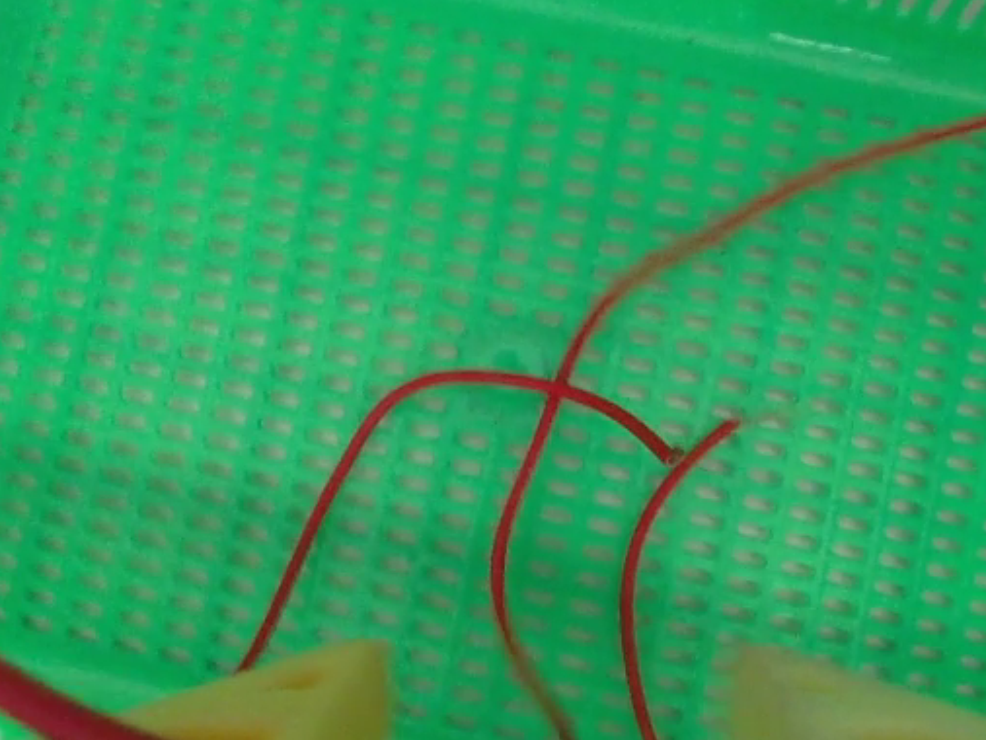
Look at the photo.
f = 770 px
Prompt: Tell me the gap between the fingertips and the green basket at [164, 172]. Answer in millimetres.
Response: Around 164 millimetres.

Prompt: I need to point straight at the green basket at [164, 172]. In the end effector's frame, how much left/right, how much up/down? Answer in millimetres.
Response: Left 98 millimetres, then up 39 millimetres.

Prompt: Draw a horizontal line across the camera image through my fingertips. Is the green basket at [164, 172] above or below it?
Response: Above.

